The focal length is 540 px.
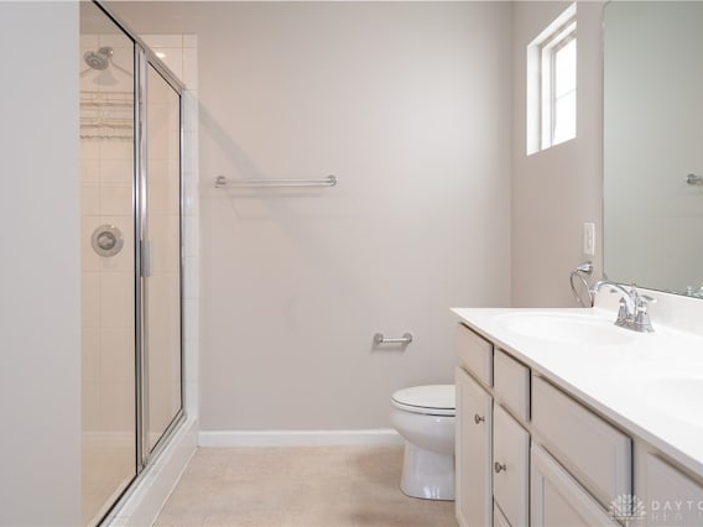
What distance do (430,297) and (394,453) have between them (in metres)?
0.83

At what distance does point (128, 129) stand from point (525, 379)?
5.49 feet

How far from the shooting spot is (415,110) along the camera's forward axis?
284cm

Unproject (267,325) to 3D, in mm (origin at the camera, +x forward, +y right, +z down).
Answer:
(2856, -441, 330)

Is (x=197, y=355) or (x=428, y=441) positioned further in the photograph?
(x=197, y=355)

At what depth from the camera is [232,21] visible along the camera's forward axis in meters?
2.81

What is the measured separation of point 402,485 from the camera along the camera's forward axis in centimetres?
235

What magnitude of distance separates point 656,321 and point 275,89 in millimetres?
2075

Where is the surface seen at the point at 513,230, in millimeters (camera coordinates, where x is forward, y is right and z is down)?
(2846, 848, -172)

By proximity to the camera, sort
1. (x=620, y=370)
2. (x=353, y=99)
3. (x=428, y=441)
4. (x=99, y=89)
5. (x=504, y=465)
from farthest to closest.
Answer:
(x=353, y=99) > (x=428, y=441) > (x=99, y=89) > (x=504, y=465) > (x=620, y=370)

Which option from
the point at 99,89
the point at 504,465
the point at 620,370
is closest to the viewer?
the point at 620,370

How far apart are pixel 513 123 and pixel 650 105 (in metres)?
1.25

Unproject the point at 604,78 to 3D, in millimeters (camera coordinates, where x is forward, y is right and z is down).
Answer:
(1875, 876, -640)

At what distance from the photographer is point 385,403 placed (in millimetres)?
2889

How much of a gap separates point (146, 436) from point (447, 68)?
2277mm

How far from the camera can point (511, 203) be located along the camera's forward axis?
9.36ft

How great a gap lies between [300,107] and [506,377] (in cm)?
193

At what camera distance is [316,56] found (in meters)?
2.83

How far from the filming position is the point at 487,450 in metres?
1.58

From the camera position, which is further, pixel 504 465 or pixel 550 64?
pixel 550 64

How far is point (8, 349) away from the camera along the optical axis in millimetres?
1086

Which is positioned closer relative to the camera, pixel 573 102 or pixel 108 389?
pixel 108 389

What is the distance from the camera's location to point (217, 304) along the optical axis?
2.85 metres
